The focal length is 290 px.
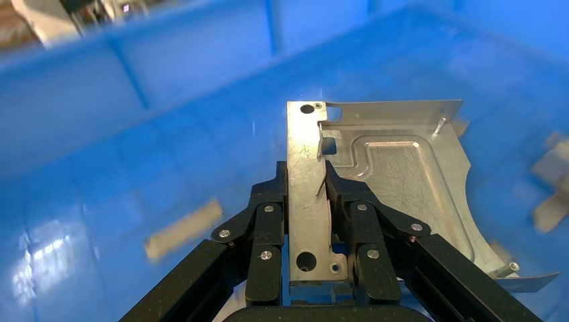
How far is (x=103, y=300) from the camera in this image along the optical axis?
21.4 centimetres

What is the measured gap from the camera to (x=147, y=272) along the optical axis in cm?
22.7

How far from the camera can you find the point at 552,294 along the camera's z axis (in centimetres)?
21.0
